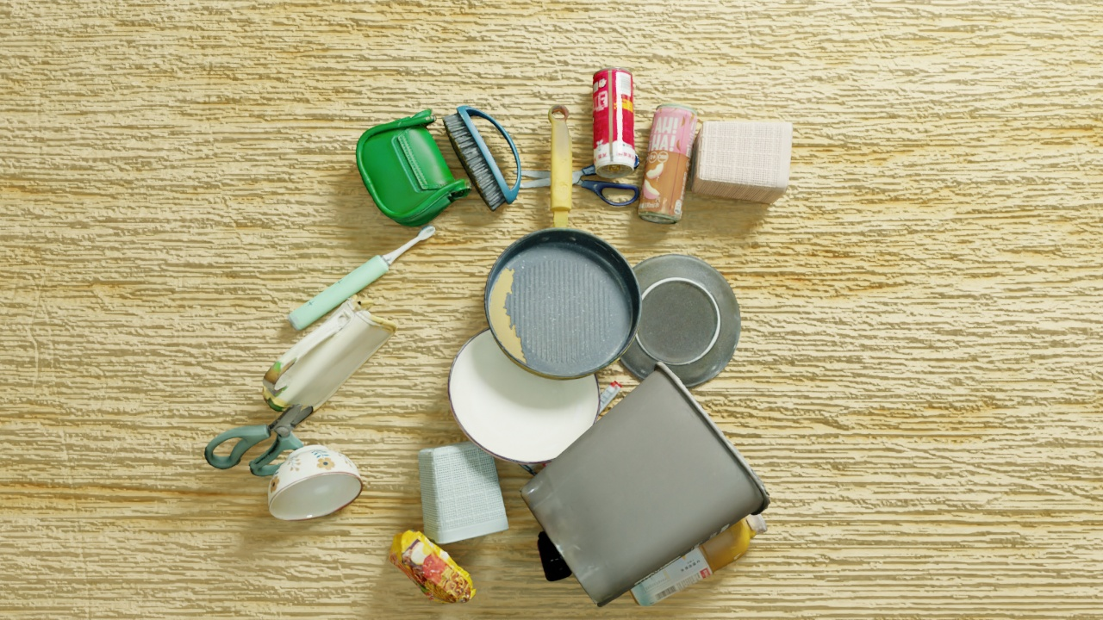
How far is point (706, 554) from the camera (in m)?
0.96
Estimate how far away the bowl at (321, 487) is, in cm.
98.5
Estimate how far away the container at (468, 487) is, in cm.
97.8
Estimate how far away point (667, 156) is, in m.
0.99
